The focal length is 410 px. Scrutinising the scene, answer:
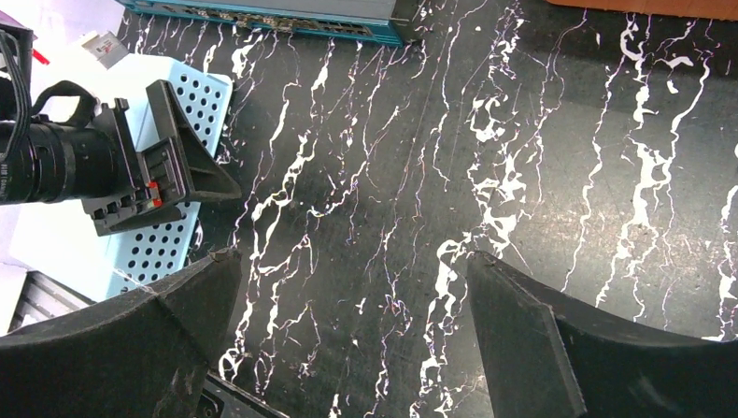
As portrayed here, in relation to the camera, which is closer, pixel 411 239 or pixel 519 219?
pixel 519 219

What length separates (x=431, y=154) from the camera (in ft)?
1.245

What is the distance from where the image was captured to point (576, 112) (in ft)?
1.093

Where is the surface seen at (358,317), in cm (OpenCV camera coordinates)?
(-1.0, 10.3, 38.6)

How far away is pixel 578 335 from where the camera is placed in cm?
7.1

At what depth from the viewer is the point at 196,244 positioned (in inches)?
18.96

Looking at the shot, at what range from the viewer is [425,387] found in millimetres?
351

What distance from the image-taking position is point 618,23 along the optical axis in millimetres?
330

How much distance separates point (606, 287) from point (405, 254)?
6.47 inches

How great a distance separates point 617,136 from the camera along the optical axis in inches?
12.55

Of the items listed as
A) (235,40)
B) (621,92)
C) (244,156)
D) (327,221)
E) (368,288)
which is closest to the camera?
(621,92)

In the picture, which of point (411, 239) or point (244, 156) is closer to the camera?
point (411, 239)

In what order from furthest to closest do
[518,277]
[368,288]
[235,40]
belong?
[235,40] → [368,288] → [518,277]

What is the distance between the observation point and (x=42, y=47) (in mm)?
542

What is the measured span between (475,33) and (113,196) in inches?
13.68

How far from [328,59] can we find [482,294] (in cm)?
37.5

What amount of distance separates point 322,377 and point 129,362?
33.8 cm

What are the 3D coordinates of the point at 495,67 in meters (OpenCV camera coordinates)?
(0.115, -0.128, 0.367)

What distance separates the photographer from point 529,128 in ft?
1.138

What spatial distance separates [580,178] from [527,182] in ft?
0.134

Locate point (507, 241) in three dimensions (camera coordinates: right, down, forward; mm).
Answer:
(117, 28, 341)

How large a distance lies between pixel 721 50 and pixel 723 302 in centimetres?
18.6

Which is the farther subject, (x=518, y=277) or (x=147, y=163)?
(x=147, y=163)
